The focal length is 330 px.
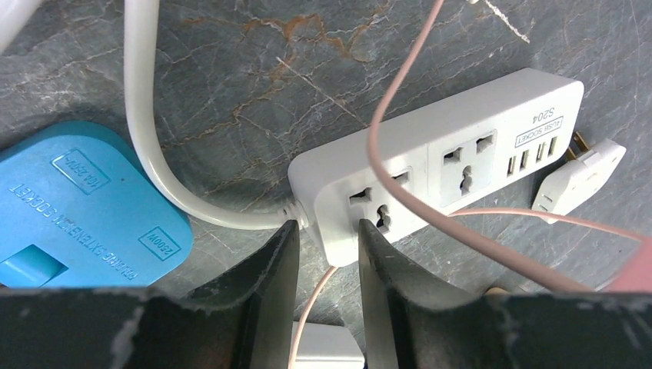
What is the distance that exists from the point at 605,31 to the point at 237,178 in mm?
240

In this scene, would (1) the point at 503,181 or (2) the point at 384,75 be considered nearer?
(2) the point at 384,75

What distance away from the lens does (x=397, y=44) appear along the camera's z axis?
0.488 feet

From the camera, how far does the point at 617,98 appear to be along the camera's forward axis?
0.816 ft

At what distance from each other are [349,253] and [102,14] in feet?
0.41

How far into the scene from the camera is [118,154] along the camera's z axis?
0.11m

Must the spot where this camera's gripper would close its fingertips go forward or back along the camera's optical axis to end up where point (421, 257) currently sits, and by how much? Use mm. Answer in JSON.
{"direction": "forward", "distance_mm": 88}

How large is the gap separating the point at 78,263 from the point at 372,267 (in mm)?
103

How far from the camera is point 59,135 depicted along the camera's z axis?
0.10 meters

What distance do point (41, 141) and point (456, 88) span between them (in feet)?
0.57

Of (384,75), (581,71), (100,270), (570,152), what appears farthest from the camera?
(570,152)

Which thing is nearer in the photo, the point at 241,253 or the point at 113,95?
the point at 113,95

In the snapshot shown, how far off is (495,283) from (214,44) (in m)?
0.31

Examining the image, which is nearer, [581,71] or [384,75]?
[384,75]

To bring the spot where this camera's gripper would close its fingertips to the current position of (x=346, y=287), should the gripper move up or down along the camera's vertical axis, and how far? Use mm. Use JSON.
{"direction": "down", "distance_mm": 47}

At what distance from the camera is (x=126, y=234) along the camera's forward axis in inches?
4.68

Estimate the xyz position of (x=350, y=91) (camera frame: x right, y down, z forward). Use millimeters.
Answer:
(9, -42, 150)

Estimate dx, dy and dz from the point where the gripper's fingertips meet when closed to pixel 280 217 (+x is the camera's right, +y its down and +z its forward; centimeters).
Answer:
(-2.2, -0.4, 0.6)

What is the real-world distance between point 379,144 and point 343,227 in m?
0.04

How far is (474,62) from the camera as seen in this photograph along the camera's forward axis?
0.17 m

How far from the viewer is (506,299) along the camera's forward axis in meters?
0.03

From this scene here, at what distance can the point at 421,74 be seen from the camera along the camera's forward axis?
0.532 feet

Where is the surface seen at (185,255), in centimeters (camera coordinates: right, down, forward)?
(-5.9, 2.8, 13.4)

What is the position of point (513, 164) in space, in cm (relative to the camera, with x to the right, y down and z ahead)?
(9.9, -1.1, 17.8)

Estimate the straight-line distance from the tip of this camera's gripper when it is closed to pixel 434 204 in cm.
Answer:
5.6

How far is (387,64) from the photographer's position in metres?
0.15

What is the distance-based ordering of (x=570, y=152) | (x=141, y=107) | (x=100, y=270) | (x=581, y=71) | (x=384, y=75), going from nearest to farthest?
(x=141, y=107) < (x=100, y=270) < (x=384, y=75) < (x=581, y=71) < (x=570, y=152)
